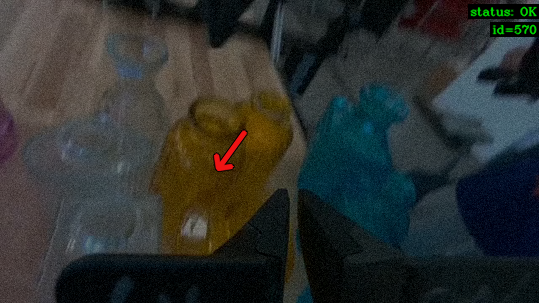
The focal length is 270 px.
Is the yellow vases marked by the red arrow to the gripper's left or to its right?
left
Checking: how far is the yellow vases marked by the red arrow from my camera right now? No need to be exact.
7 in
